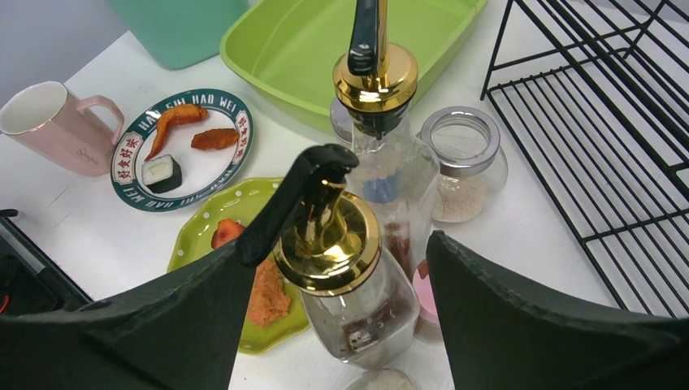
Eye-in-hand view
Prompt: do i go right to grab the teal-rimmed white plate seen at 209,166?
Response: no

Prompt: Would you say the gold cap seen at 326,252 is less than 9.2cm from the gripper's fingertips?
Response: yes

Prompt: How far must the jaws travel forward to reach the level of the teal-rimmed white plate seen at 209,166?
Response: 24.3cm

